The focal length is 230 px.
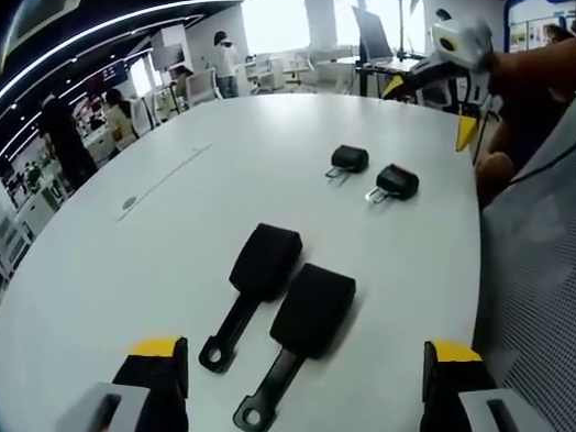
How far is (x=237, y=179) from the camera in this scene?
376mm

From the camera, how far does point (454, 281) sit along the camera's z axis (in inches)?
7.35

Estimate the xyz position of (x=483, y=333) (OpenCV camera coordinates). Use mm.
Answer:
(184, 109, 141)

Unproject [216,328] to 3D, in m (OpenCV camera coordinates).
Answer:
(-0.070, 0.106, 0.197)

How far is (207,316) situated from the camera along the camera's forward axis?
0.682ft

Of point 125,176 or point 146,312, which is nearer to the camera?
point 146,312

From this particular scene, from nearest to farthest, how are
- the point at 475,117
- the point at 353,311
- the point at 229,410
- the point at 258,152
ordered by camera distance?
the point at 229,410 → the point at 353,311 → the point at 475,117 → the point at 258,152

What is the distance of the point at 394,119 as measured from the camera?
1.625 feet

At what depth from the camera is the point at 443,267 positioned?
0.661ft

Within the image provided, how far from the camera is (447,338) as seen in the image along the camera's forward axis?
0.489ft

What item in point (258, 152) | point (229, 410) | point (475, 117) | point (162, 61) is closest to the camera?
point (229, 410)

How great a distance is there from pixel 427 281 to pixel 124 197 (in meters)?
0.560

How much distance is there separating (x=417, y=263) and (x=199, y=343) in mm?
233

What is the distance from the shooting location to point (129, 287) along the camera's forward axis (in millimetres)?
242

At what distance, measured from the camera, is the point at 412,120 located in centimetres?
48.4

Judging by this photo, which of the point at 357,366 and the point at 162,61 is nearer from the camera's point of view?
the point at 357,366

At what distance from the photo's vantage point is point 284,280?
22.2cm

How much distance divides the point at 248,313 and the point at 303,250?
0.297 feet

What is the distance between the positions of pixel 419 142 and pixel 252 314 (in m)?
0.426

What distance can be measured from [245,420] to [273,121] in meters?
0.592

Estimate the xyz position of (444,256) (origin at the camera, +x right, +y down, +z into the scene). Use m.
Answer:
(0.171, 0.043, 0.210)
